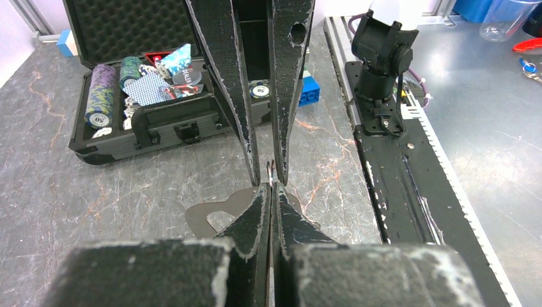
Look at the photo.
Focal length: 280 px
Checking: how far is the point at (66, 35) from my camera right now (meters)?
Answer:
0.635 m
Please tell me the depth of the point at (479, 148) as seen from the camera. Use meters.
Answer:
0.442 m
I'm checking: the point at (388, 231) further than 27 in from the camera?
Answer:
no
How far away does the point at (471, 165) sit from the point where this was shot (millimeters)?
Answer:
422 mm
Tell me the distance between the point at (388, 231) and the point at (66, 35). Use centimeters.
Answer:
78.6 cm
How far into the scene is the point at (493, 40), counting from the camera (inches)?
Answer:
24.7 in
